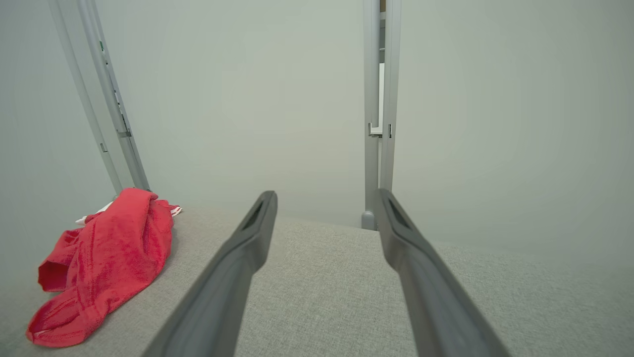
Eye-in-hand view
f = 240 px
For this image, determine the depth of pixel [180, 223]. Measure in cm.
Looks like 48.2 cm.
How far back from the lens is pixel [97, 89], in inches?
Around 36.0 in.
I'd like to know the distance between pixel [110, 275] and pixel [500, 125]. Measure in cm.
Around 75.2 cm, point to point.
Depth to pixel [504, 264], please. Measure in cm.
Roughly 32.6 cm.
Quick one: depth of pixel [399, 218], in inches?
3.6 in or so.
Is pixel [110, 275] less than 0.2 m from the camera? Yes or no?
No
